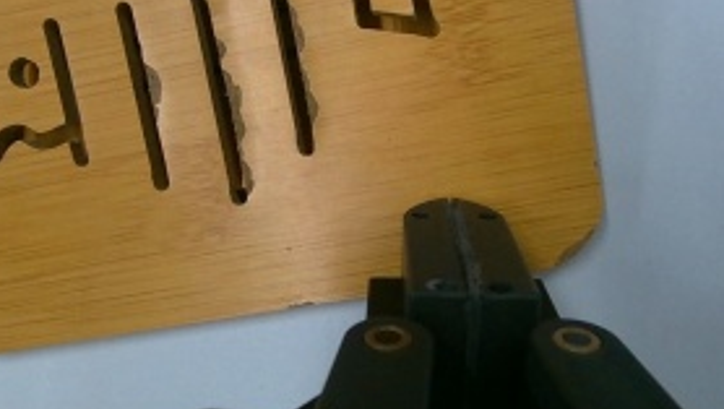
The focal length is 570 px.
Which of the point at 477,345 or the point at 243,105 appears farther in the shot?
the point at 243,105

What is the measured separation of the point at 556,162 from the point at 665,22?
39 mm

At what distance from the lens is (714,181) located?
107 millimetres

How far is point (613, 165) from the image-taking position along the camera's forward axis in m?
0.11

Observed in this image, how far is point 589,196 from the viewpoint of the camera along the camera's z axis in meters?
0.11

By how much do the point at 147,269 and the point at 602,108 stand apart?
100 mm

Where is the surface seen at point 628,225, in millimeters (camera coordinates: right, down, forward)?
(53, 4, 108)

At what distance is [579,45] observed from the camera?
0.360ft

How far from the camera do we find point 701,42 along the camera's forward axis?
0.367 ft

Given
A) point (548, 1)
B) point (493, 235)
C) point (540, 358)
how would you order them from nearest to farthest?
point (540, 358) → point (493, 235) → point (548, 1)

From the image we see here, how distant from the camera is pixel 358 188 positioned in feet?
0.37

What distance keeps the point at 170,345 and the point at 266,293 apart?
0.03 meters

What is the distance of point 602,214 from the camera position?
4.32 inches

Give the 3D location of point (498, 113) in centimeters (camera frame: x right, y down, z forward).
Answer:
(2.7, -1.8, 11.1)

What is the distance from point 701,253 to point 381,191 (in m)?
0.06

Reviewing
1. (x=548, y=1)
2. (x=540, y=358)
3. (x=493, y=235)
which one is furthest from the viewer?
(x=548, y=1)

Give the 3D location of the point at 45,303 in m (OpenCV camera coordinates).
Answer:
(-0.066, 0.021, 0.122)

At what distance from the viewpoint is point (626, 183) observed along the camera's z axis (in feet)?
0.36

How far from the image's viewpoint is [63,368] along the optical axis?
12.6 cm

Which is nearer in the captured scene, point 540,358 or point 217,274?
point 540,358

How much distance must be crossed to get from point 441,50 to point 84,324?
0.306 feet

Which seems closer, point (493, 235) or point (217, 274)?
point (493, 235)

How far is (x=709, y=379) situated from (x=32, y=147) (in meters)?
0.14
